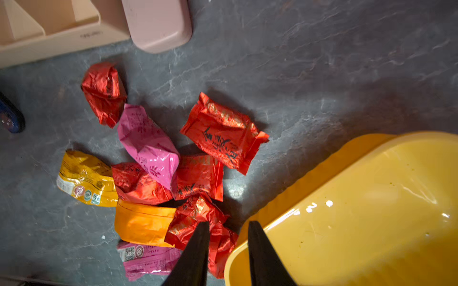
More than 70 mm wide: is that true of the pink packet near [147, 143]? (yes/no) no
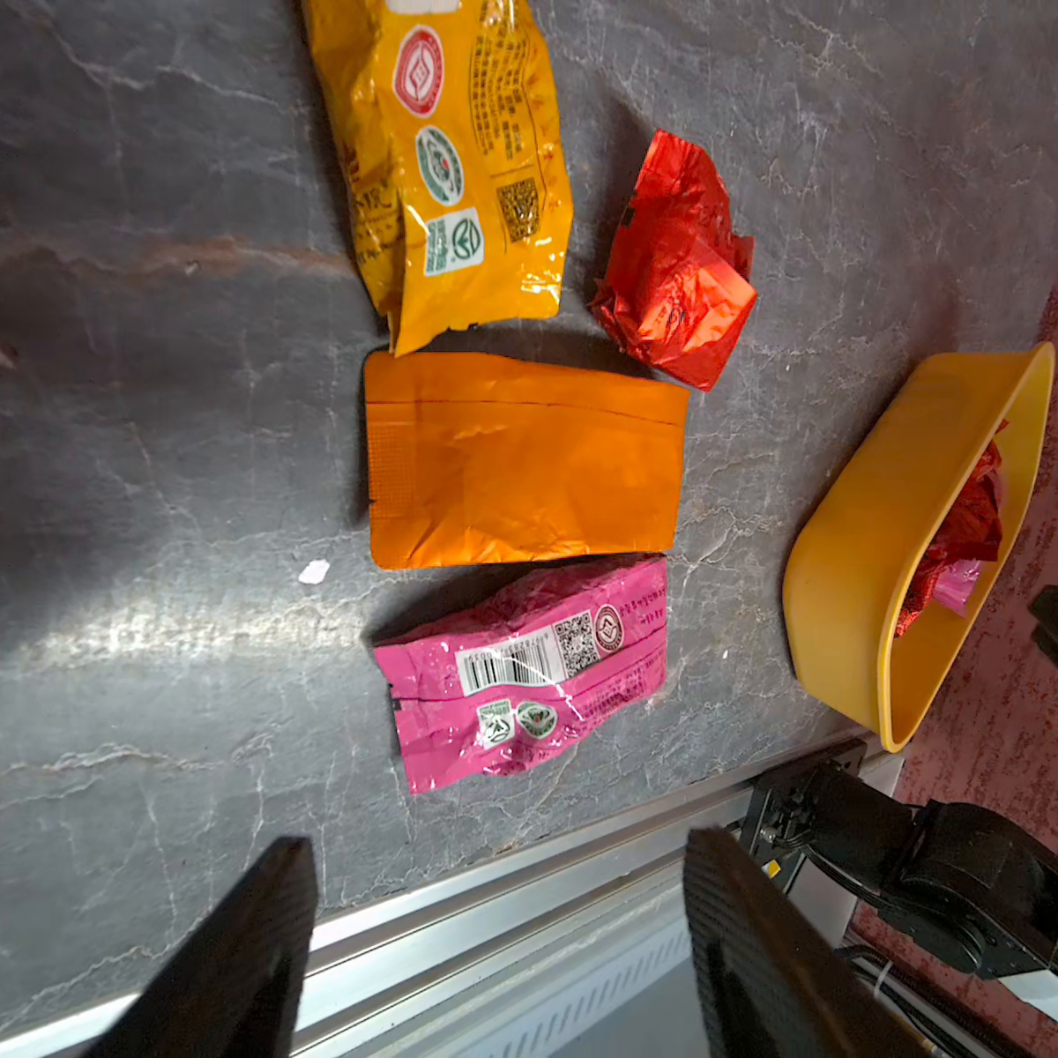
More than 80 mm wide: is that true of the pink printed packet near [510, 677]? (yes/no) no
